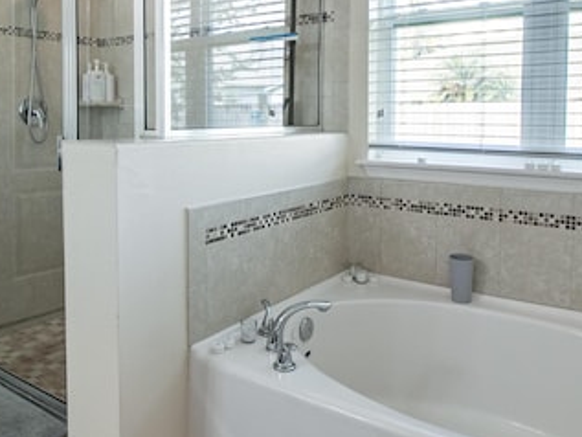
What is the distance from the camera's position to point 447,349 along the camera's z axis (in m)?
2.15

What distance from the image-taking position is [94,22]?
1.90m

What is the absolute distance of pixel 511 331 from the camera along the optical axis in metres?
2.04

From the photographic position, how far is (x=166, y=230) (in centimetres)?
157

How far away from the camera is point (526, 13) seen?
1996 millimetres

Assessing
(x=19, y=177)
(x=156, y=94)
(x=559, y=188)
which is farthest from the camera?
(x=19, y=177)

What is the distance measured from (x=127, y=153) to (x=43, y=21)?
116 centimetres

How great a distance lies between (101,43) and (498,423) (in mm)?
1926

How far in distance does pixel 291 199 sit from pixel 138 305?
0.76 metres

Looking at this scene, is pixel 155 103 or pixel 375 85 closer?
pixel 155 103

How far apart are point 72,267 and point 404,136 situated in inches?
56.4

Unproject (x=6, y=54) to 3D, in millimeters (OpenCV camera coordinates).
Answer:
(-1264, -730, 2308)

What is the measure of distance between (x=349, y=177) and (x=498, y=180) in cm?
62

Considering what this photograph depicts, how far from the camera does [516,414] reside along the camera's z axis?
2032 mm

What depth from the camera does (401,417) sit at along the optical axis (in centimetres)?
139

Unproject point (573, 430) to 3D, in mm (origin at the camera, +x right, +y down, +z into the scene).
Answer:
(910, 671, 1929)

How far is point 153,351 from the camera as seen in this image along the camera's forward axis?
1.59m

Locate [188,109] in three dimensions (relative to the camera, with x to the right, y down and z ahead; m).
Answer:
(-0.35, -0.37, 1.80)

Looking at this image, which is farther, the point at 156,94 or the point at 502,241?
the point at 502,241

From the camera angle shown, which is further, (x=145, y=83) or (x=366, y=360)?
(x=366, y=360)

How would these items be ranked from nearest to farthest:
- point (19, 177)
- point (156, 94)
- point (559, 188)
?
point (156, 94) → point (559, 188) → point (19, 177)

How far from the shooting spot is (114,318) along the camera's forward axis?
1.48m

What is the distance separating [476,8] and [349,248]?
113 centimetres
